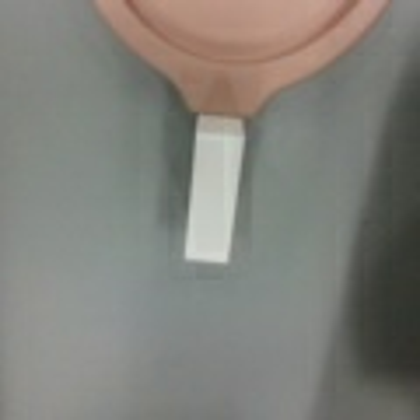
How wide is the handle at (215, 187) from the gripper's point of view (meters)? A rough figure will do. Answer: I'd say 0.02 meters.
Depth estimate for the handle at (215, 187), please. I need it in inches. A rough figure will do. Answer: Approximately 9 inches.
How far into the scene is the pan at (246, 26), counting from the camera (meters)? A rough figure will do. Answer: Around 0.22 meters.
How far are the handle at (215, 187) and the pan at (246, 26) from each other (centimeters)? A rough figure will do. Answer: About 7 centimeters apart.
